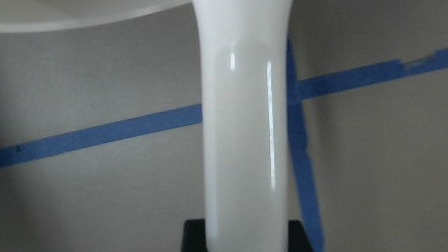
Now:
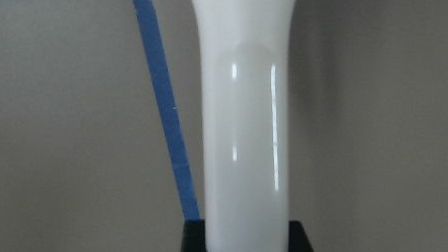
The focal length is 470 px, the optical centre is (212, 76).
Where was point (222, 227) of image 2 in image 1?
moved
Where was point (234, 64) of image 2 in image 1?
moved
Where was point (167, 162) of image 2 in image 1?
out of view
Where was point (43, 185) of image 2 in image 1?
out of view
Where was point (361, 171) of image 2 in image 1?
out of view
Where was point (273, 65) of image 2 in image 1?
moved
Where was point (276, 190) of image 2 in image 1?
moved
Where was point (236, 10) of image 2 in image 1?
moved
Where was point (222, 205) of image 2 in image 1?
moved
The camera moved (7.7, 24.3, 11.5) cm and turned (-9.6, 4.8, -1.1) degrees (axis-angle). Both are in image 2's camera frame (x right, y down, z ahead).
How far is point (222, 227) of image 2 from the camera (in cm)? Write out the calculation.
In image 1: it moved, so can't triangulate
Estimated depth ≈ 12.5 cm
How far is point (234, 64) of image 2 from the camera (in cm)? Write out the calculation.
In image 1: it moved, so can't triangulate
Estimated depth ≈ 11.8 cm
